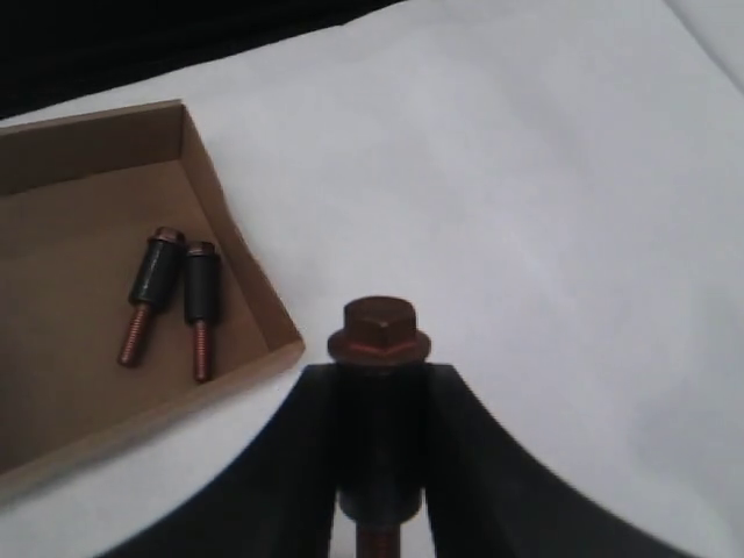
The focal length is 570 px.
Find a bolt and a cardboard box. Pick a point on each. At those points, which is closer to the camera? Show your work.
Bolt: pixel (156, 278), depth ≈ 28.8 cm
Cardboard box: pixel (91, 180), depth ≈ 31.9 cm
Comparison: 28.8 < 31.9
Answer: bolt
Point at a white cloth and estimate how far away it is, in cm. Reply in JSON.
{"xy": [520, 167], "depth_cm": 44.0}
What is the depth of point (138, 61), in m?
0.358
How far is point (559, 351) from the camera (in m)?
0.386
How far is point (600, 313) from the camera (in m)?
0.408
